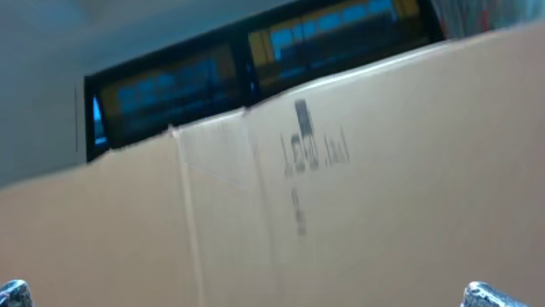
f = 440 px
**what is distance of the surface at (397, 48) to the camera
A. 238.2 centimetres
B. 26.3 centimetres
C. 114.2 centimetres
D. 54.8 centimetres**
A. 238.2 centimetres

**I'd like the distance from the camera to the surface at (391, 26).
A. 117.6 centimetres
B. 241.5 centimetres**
B. 241.5 centimetres

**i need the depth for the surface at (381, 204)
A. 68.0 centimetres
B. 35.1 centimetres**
A. 68.0 centimetres

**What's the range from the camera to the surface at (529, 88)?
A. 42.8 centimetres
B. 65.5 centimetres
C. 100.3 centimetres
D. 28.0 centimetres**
B. 65.5 centimetres

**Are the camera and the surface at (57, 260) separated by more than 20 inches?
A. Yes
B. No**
A. Yes

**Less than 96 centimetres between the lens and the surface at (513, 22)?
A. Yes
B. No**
B. No

